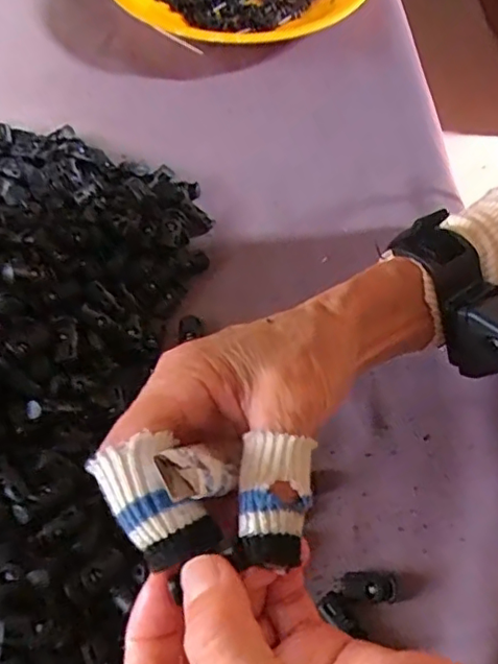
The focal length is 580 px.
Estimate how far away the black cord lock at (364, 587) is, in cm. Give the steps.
Edge pixels: (339, 587), (397, 587)
Actual span ~ 3.0 cm
Apparent span = 397 - 339 = 58 px
Depth = focal length * actual span / apparent span = 580 * 3.0 / 58 = 30.0 cm
